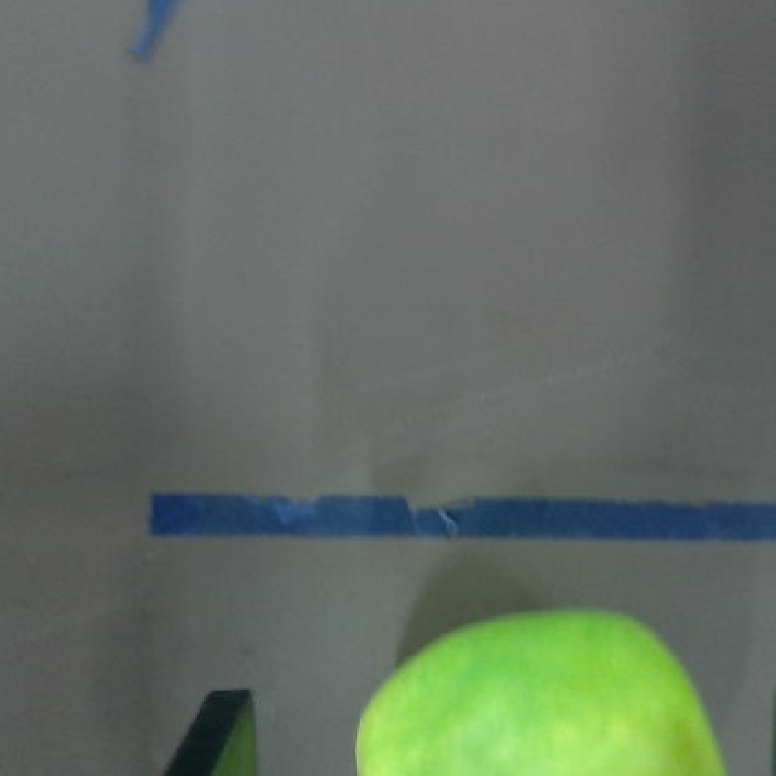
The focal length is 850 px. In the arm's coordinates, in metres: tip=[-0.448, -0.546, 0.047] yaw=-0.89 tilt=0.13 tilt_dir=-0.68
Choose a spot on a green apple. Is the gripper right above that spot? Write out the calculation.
Green apple: pixel (554, 721)
Spot straight below the gripper: (485, 651)
Offset right in the image ≈ 0.012 m
Offset up in the image ≈ -0.009 m
Image right, in the arm's axes = (cos(yaw), sin(yaw)) = (cos(-0.89), sin(-0.89)) = (0.629, -0.777)
Image up, in the arm's axes = (-sin(yaw), cos(yaw)) = (0.777, 0.629)
Move = offset right · image right + offset up · image up = 0.012 · (0.629, -0.777) + (-0.009) · (0.777, 0.629) = (0.001, -0.015) m
Goal = tip + move = (-0.448, -0.546) + (0.001, -0.015) = (-0.447, -0.561) m
Length of the move = √(0.001² + (-0.015)²) = 0.015 m
Lined up (within 0.02 m)? 0.015 < 0.02, so yes
